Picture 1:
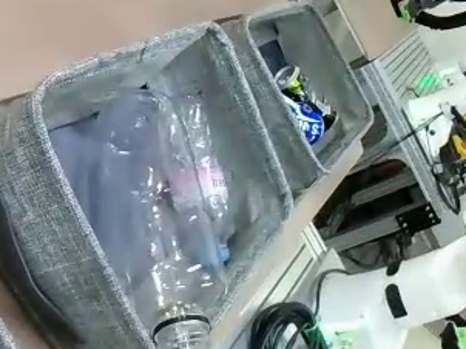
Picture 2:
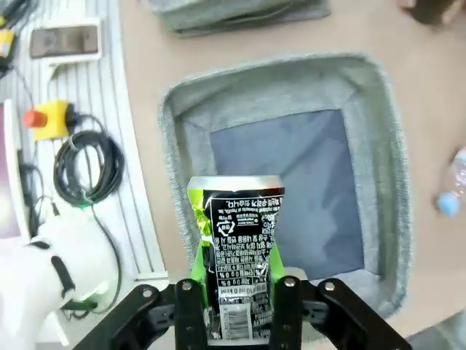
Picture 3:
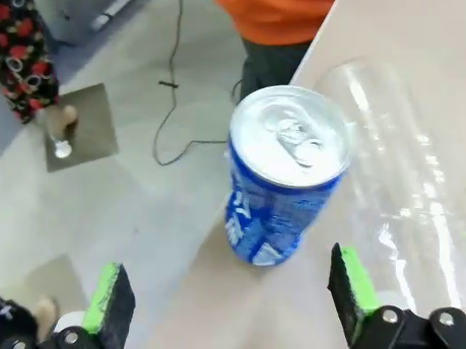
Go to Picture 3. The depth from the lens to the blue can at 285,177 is 5.5 in.
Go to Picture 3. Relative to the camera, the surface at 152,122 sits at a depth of 53.7 in.
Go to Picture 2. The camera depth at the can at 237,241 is 4.4 in.
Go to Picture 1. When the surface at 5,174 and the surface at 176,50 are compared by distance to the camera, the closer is the surface at 5,174.
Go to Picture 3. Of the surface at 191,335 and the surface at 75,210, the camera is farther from the surface at 75,210.
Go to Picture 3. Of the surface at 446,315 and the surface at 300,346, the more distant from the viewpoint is the surface at 300,346.
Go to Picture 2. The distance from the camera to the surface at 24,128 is 18.9 in.
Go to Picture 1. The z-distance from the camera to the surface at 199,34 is 20.6 in.
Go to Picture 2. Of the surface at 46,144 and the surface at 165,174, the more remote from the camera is the surface at 46,144.
